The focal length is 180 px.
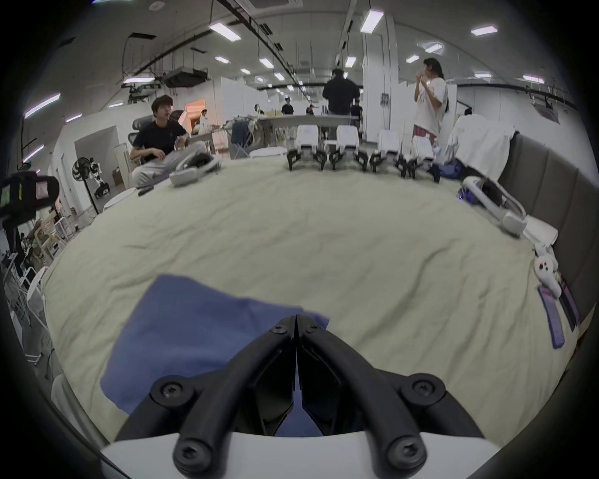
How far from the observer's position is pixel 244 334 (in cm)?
15.7

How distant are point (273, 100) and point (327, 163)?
7692 mm

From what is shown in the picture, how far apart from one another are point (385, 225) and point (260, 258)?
23.8 centimetres

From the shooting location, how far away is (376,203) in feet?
1.302

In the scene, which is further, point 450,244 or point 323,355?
point 450,244

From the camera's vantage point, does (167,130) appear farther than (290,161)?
Yes

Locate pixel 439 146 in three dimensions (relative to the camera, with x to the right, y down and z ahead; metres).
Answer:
(1.130, -0.757, 1.007)

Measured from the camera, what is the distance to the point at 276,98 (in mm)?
5845

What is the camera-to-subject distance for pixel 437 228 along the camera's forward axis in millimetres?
308

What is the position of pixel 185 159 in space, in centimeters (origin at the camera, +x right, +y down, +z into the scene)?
(-50.8, -35.9, 63.0)

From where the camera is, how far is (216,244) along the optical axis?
11.21 inches

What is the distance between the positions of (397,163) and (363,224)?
1.623ft

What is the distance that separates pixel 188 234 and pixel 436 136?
1810mm

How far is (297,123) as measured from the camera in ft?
6.269

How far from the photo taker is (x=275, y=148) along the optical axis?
1340mm

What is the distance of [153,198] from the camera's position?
1.815 feet

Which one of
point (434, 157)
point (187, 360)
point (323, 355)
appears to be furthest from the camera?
point (434, 157)

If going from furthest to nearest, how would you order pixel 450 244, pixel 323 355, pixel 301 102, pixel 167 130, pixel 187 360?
pixel 301 102 → pixel 167 130 → pixel 450 244 → pixel 187 360 → pixel 323 355

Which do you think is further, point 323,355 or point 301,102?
point 301,102

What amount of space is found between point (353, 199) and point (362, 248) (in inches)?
7.56

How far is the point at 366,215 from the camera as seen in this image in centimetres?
34.9

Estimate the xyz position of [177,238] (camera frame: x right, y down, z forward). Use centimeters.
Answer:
(-24.8, -0.3, 30.5)

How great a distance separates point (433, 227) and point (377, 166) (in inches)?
19.38
